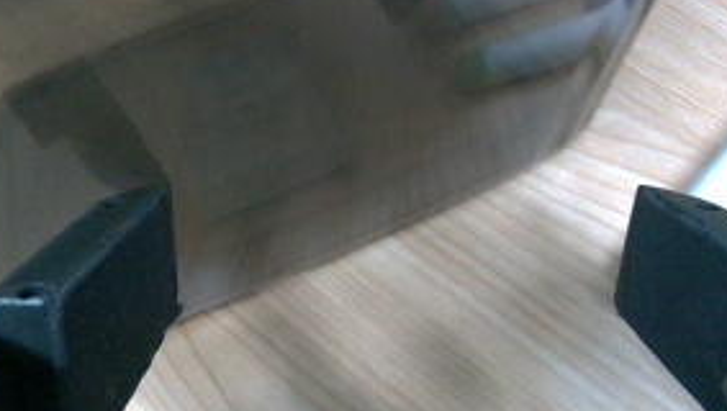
Depth estimate for point <101, 219>, please. [mm] Roughly is fine. Just the number. 76
In this image, which is closer: point <214, 229> or point <517, 273>? point <214, 229>
Tell me the distance from the viewpoint to point <574, 242>. [mm] Roughly is fine. Just the number. 152
Does point <435, 253> sit beyond the 85 mm mark from the camera? yes
From this vantage point, how far off is point <610, 224> in mm? Roughly is fine. Just the number. 154
does the camera sit more than 70 mm from point <620, 235> yes
